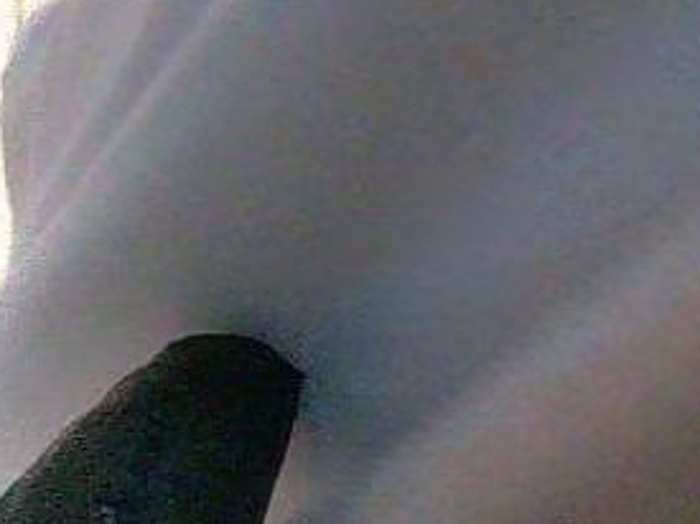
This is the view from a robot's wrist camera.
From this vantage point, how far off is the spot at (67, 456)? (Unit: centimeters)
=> Depth: 7.6cm.
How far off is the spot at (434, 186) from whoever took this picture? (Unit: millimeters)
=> 79mm or so.
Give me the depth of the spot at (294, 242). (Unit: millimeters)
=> The camera is 90mm from the spot at (294, 242).
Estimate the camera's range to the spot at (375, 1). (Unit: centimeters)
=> It's about 7.6cm away.
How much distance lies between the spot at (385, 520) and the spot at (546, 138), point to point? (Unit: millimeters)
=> It comes to 33mm.
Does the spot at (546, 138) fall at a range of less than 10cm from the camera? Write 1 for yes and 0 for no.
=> 1
